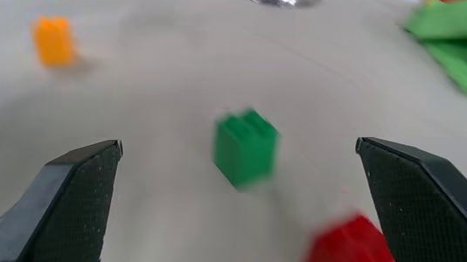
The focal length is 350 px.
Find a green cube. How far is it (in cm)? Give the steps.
Pixel: (246, 138)
Opposite edges: (240, 186), (249, 110)
Size in the image = sqrt((249 - 240)^2 + (186 - 110)^2) = 77 px
Actual size: about 5.2 cm
Distance = focal length * actual size / size in the image = 350 * 5.2 / 77 = 23.6 cm
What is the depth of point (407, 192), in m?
0.077
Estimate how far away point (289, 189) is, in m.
0.240
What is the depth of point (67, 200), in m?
0.067
